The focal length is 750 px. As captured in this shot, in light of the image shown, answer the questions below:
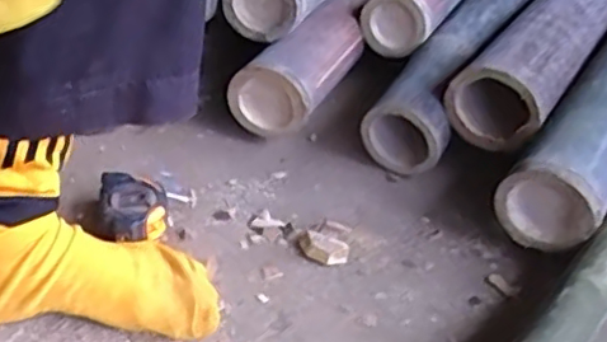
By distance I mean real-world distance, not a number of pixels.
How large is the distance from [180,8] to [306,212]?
0.803ft

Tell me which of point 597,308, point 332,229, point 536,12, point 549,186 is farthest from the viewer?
point 536,12

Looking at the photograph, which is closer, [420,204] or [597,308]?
[597,308]

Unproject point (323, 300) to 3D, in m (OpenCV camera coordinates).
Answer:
(0.014, 0.099, 0.595)

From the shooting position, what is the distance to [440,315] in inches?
23.10

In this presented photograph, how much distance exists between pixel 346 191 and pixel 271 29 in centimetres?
17.7

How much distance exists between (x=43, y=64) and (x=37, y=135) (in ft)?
0.191

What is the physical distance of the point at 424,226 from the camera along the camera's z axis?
2.158 ft

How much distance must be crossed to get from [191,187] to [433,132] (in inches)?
8.89

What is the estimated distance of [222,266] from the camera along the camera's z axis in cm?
61.5

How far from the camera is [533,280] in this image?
0.599m

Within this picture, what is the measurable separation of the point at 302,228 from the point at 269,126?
0.424ft

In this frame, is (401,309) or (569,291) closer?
(569,291)

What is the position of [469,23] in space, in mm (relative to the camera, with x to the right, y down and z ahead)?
(174, -157, 810)

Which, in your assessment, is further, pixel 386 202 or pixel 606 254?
pixel 386 202

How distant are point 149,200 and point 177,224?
40 mm

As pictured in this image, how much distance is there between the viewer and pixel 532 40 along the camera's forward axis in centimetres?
69.6

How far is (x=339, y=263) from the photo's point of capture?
0.622 metres

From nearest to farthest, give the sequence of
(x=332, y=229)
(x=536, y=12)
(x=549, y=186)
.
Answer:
(x=549, y=186)
(x=332, y=229)
(x=536, y=12)

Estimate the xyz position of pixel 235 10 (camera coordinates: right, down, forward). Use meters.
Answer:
(-0.069, -0.161, 0.747)

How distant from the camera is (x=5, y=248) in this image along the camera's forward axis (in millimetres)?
505

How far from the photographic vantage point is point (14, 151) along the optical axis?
48.7 centimetres

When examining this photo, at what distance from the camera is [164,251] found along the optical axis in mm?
598
